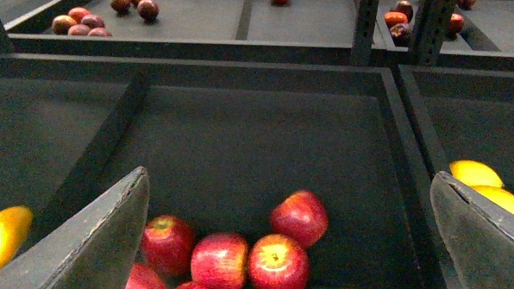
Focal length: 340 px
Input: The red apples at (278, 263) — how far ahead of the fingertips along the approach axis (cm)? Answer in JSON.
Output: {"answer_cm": 19.7}
